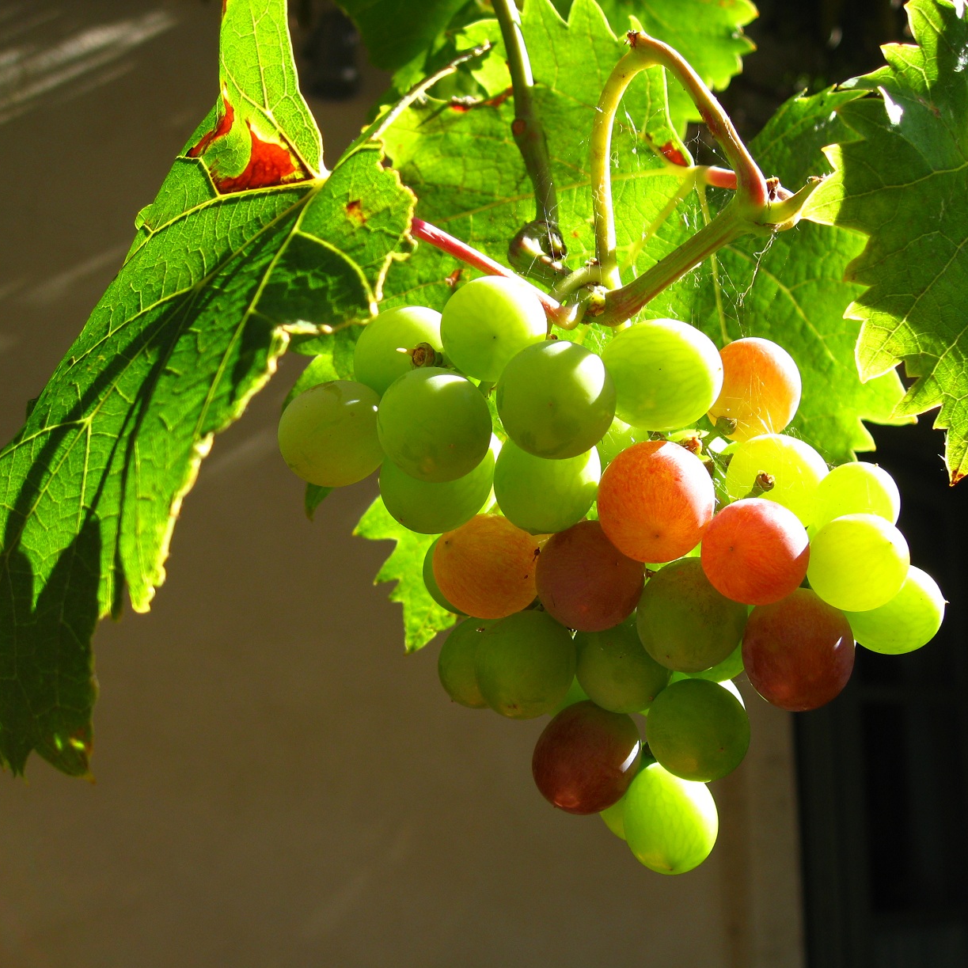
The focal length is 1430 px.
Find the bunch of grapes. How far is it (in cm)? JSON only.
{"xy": [619, 543], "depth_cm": 21.4}
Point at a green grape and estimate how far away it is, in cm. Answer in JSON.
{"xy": [556, 400], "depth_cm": 19.9}
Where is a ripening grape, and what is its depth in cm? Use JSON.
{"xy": [799, 651], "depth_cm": 21.2}
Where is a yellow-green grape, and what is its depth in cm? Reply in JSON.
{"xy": [664, 373], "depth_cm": 21.2}
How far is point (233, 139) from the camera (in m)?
0.222
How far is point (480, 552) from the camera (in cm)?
22.7
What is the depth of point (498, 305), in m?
0.212
